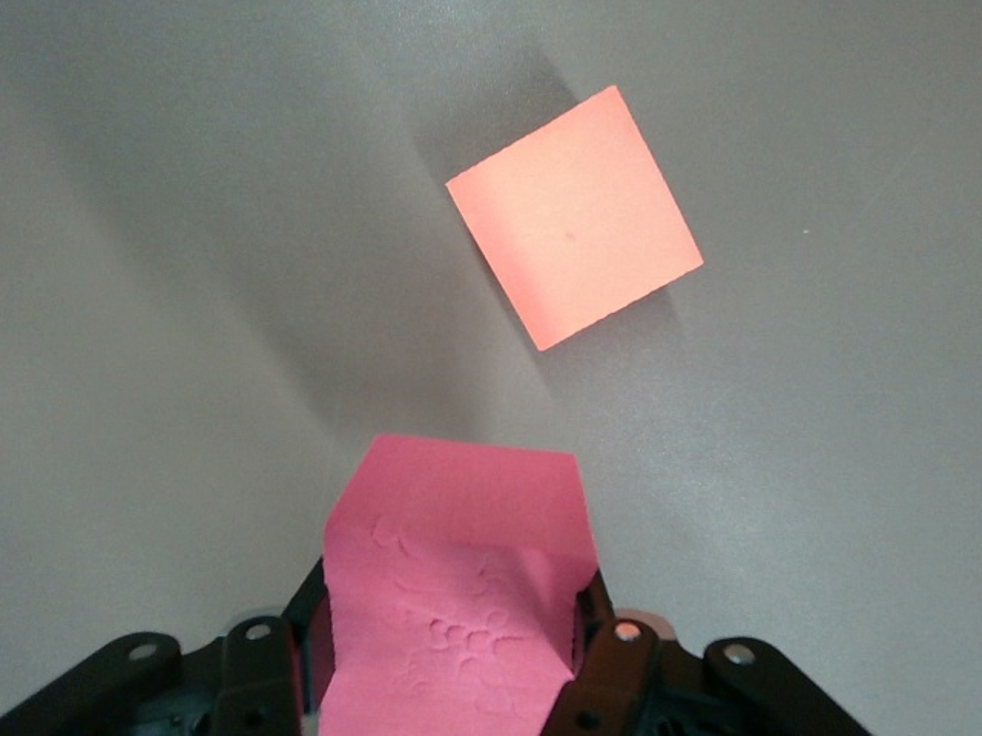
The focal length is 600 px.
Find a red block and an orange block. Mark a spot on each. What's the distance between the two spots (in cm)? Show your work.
Red block: at (459, 512), depth ≈ 13.8 cm
Orange block: at (574, 216), depth ≈ 18.4 cm
Difference in the image plane ≈ 8.7 cm
Depth difference = 18.4 − 13.8 = 4.6 cm
Distance = √(difference in the image plane² + depth difference²) = √(8.7² + 4.6²) = 9.8 cm
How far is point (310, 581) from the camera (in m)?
0.138
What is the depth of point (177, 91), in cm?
23.3
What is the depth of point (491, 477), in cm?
15.4
